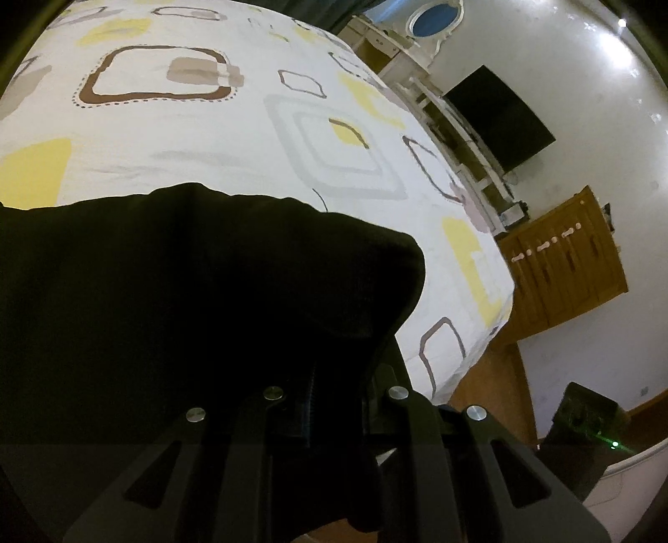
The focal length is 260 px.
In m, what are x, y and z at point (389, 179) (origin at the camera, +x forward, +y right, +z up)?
(0.426, 0.093, 0.176)

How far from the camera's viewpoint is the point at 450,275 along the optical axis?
1.374 feet

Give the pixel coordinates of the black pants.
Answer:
[175, 292]

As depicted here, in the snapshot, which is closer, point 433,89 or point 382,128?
point 382,128

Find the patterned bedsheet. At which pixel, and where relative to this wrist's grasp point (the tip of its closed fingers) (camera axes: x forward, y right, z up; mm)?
[234,138], offset (116, -119, 197)

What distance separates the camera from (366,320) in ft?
0.32

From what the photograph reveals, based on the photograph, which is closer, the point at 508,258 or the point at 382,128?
the point at 382,128

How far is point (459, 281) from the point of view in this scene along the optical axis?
1.414ft

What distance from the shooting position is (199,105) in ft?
0.77

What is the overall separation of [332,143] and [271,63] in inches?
11.46

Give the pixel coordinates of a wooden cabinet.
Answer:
(563,267)

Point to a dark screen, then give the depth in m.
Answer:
(501,121), 1.260 m

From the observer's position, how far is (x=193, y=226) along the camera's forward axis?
114 millimetres

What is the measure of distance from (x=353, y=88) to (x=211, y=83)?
49.3 centimetres

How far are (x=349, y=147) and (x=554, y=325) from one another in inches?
60.14

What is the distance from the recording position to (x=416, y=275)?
94mm

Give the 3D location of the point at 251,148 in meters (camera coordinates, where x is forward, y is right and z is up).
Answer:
(0.257, -0.099, 0.150)

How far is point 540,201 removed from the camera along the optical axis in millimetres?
1287

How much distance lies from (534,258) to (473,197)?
0.55 m

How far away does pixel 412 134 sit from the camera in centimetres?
69.3
